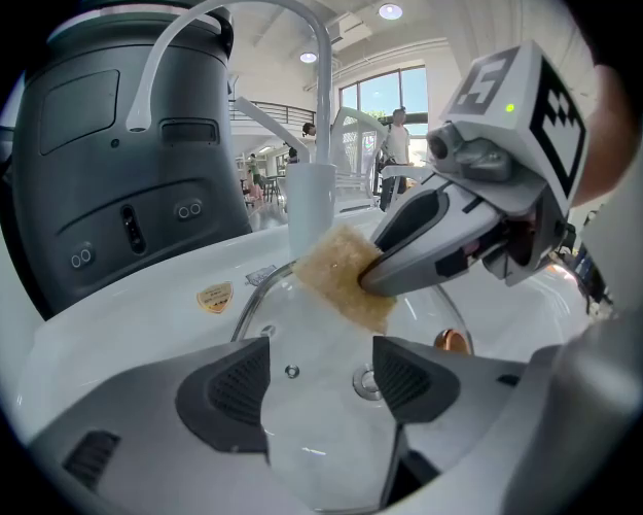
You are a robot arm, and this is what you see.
Question: Point (365, 293) and point (342, 165): which of them is farther from the lens?
Answer: point (342, 165)

Question: The copper drain at (450, 341) and point (300, 179): which of them is farther from the lens?
Answer: point (300, 179)

Question: The sponge at (336, 274) and point (188, 178): which of them is farther from the lens?
Answer: point (188, 178)

Question: If I'm looking through this camera, how far away is point (329, 301) (centimeters)?
Answer: approx. 12.0 centimeters

Question: Camera distance of point (436, 158) (centimeters)?
Answer: approx. 10.2 centimeters

Question: How far does point (416, 277) lie from the point of view of this shot (centimeters)?
Answer: approx. 10.4 centimeters

